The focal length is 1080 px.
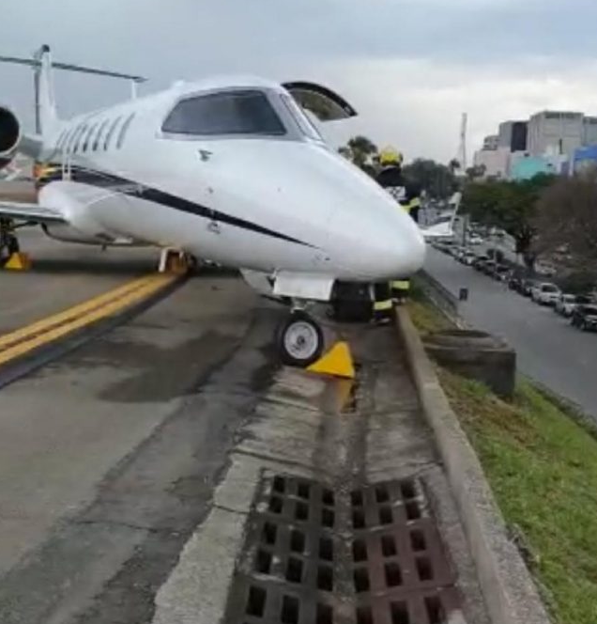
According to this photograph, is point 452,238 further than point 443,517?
Yes

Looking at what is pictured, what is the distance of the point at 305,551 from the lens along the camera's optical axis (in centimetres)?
523

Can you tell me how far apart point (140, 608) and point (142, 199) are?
766 cm

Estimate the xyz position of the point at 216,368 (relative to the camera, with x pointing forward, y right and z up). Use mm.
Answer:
(9269, -707, -489)

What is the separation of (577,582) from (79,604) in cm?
228

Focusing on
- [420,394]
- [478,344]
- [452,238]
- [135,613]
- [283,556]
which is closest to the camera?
[135,613]

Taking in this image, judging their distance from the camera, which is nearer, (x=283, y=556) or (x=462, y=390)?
(x=283, y=556)

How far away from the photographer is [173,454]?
6.35m

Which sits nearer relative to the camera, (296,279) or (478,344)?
(296,279)

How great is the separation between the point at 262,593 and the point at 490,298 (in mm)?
60633

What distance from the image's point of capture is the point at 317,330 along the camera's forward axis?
9.54 metres

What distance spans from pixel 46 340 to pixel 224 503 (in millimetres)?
4784

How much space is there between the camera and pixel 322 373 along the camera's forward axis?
9.39 metres

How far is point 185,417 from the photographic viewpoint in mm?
7303

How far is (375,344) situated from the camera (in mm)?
11482

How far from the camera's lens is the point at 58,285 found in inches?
604

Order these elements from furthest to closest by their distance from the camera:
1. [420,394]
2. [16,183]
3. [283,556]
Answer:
[16,183] → [420,394] → [283,556]

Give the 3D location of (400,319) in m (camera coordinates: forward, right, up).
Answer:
(12.57, 1.19, -0.08)

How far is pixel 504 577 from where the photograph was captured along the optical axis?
4.31m

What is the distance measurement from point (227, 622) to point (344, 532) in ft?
4.81

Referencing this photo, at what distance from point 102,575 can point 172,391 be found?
3.75m

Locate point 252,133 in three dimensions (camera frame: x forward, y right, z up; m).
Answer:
(9.70, -0.41, 1.61)

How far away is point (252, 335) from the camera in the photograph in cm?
1134
